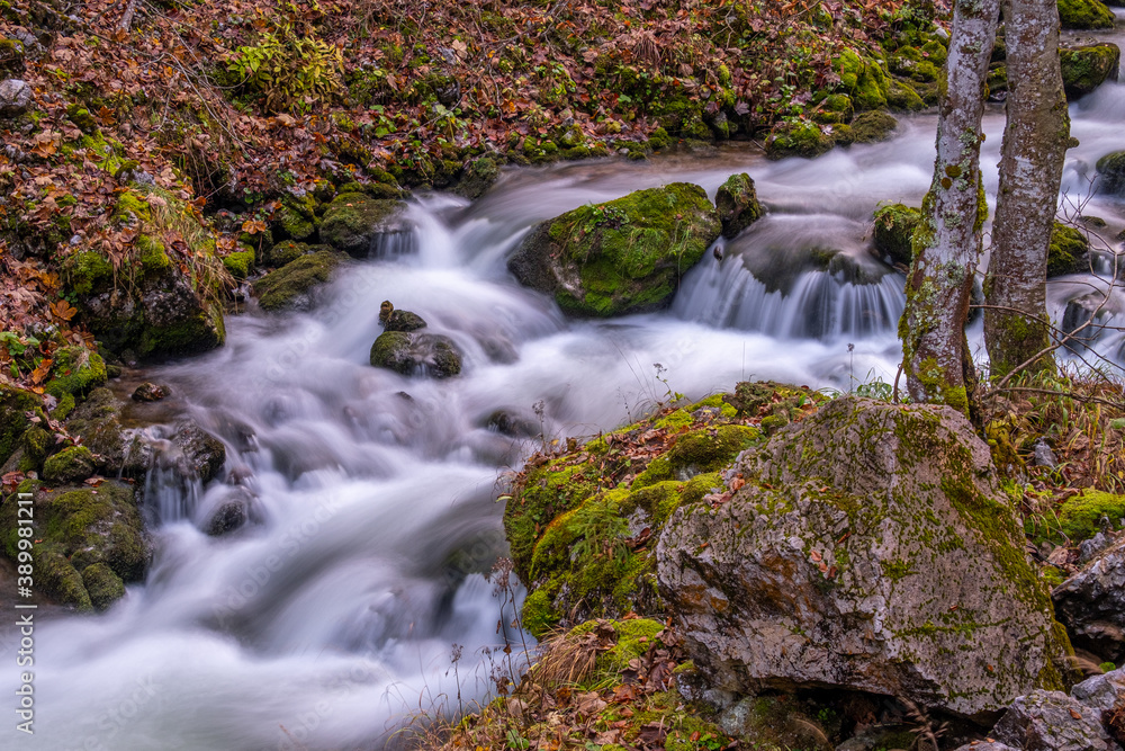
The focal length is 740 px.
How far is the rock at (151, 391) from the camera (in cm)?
782.8
